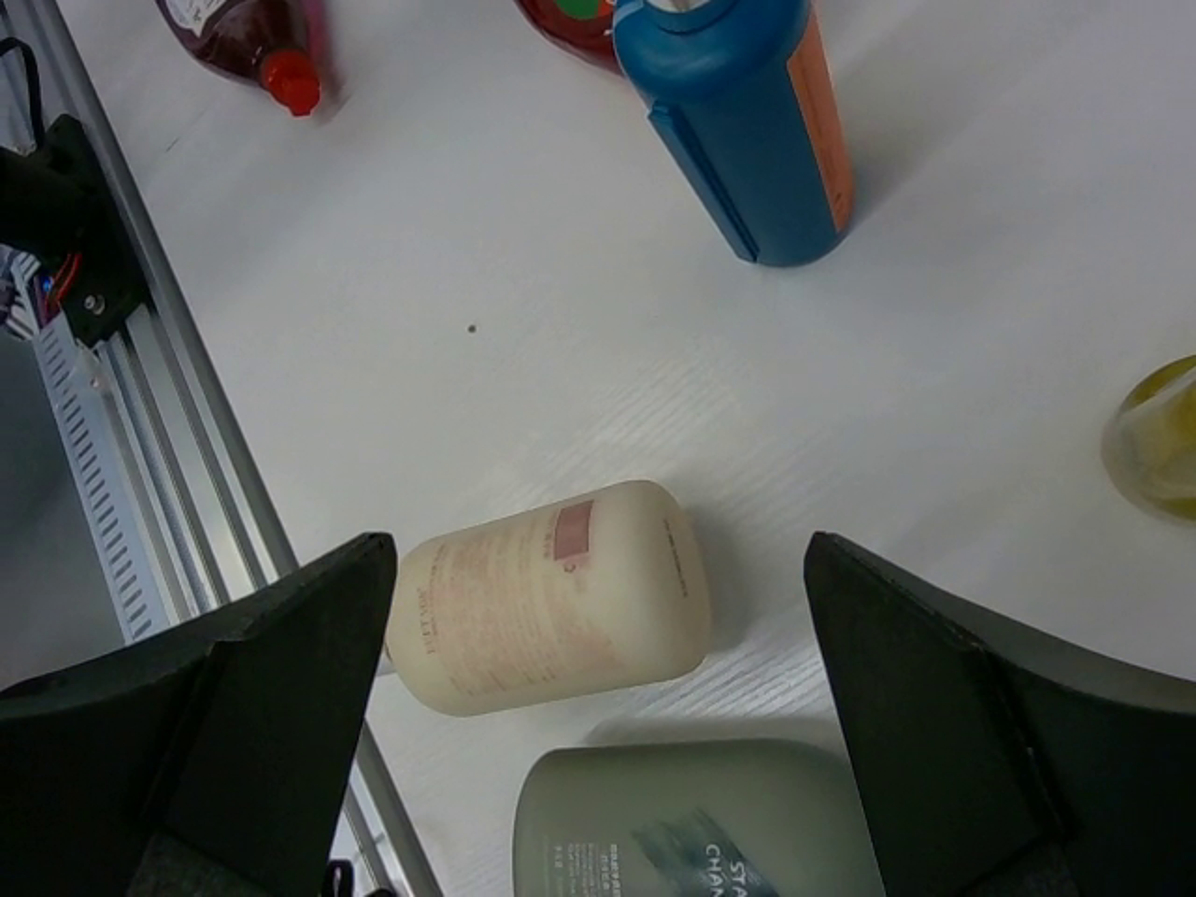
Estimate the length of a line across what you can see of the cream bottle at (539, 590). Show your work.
Actual size: about 7.0 cm
Opposite edges: (521, 514), (566, 695)
Apparent size = sqrt((566 - 521)^2 + (695 - 514)^2) = 187 px
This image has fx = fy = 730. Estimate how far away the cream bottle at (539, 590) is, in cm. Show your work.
Depth = focal length * actual size / apparent size = 730 * 7.0 / 187 = 27.3 cm
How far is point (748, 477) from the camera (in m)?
0.312
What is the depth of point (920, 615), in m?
0.098
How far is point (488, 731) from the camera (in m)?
0.345
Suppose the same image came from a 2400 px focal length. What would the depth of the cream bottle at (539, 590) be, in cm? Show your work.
Depth = focal length * actual size / apparent size = 2400 * 7.0 / 187 = 89.8 cm
